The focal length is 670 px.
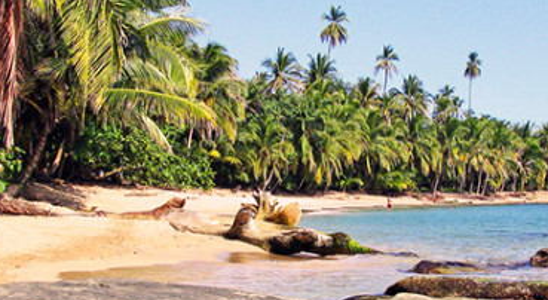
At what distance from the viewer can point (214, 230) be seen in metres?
15.3

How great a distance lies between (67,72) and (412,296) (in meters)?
13.7

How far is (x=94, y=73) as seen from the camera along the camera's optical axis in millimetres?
14749

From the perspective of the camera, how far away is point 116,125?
81.2 ft

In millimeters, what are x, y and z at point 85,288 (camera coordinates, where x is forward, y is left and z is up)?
(4544, 1255, -931)

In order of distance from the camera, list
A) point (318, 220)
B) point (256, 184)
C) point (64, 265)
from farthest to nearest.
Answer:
point (256, 184) > point (318, 220) > point (64, 265)

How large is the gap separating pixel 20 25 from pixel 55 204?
678 cm

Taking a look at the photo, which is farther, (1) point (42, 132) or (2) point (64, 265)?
(1) point (42, 132)

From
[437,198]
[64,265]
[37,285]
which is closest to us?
[37,285]

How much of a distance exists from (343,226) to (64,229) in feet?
49.7

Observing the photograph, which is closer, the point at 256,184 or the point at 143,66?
the point at 143,66

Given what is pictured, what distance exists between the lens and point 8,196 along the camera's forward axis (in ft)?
51.6

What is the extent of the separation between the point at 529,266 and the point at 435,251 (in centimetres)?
340

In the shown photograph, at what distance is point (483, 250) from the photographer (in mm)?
16245

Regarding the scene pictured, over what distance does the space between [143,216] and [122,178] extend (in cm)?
1236

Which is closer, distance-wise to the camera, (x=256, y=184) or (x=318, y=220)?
(x=318, y=220)

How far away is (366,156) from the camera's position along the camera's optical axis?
52152 millimetres

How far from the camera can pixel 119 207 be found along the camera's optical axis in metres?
23.1

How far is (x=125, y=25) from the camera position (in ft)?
53.4

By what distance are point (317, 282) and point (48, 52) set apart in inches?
478

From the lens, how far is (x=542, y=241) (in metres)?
19.4

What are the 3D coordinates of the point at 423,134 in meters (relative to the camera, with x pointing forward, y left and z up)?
(58.58, -13.33, 1.38)

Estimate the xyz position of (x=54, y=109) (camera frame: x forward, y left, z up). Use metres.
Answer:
(19.12, 6.08, 1.12)
